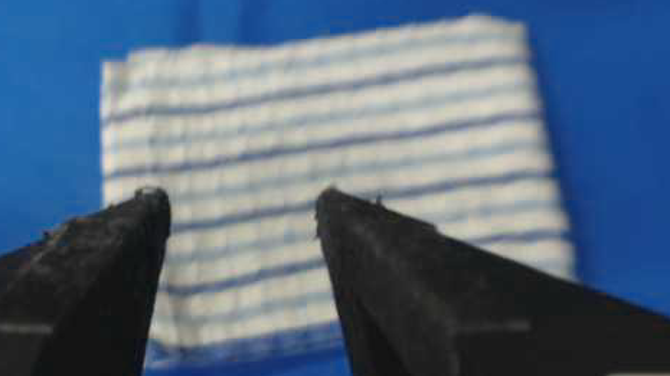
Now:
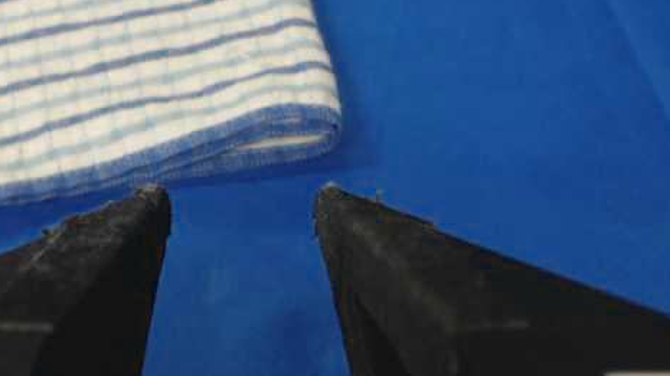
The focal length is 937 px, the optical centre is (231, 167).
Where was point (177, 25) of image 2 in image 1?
[399, 159]
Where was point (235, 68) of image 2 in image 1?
[461, 225]
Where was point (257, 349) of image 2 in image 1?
out of view
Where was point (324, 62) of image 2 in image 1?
[559, 228]
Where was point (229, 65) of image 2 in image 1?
[454, 220]
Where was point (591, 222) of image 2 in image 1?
out of view
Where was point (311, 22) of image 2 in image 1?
[545, 172]
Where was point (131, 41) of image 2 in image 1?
[349, 174]
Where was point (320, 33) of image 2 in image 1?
[552, 180]
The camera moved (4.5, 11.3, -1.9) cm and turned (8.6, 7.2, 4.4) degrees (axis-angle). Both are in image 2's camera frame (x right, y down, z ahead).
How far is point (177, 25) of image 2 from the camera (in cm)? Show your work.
Match in image 1: (399, 159)
Lens distortion: small
With the camera's turn undone = (399, 159) rotated by (-8.6, -7.2, -4.4) degrees = (285, 291)
Disparity in y = 291 - 25 = 266 px
Pixels from centre = 291 - 167 = 124 px
Depth = (focal length · move down - pixels from centre · move ahead) / disparity = (937 · 11.3 - 124 · (-1.9)) / 266 = (10588.1 - (-235.6)) / 266 = 10823.7 / 266 = 40.7 cm
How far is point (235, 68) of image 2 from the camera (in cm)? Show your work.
Match in image 1: (461, 225)
Lens distortion: small
With the camera's turn undone = (461, 225) rotated by (-8.6, -7.2, -4.4) degrees = (351, 352)
Disparity in y = 352 - 68 = 284 px
Pixels from centre = 352 - 167 = 185 px
Depth = (focal length · move down - pixels from centre · move ahead) / disparity = (937 · 11.3 - 185 · (-1.9)) / 284 = (10588.1 - (-351.5)) / 284 = 10939.6 / 284 = 38.5 cm
